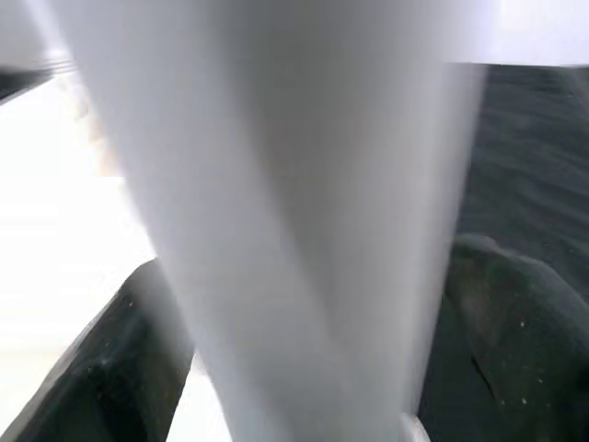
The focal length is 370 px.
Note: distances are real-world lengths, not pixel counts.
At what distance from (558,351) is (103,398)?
71 mm

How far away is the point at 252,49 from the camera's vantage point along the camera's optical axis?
85 mm

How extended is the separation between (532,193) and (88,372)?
0.325 m

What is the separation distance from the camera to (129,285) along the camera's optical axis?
0.081 meters

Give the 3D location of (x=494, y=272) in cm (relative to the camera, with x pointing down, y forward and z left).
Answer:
(1.1, 7.4, -4.0)

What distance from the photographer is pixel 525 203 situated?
0.283 metres

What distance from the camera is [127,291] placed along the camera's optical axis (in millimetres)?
79

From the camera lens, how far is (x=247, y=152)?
0.336 feet

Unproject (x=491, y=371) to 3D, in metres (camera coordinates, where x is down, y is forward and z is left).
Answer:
(0.032, 0.078, -0.041)

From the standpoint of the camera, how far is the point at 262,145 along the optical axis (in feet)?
0.331

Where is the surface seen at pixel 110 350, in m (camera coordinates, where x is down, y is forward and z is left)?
(0.021, 0.060, 0.029)

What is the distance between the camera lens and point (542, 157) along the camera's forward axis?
0.334 meters

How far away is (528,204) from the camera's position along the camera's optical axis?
11.10 inches

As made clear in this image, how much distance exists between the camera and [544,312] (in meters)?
0.062
